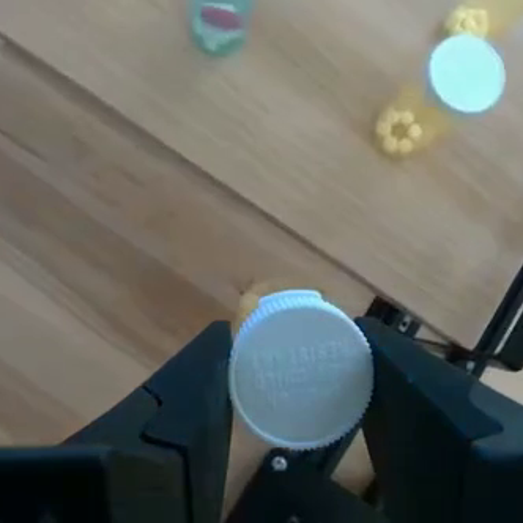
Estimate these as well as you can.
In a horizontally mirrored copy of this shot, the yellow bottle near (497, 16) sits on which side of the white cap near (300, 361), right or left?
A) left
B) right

A) left

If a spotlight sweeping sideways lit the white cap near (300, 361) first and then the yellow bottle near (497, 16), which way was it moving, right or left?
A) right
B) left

A) right

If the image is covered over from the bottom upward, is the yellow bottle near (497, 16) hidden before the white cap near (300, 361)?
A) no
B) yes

A) no

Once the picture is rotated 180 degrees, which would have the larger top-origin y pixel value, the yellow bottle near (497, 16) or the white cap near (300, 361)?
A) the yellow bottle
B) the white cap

A) the yellow bottle

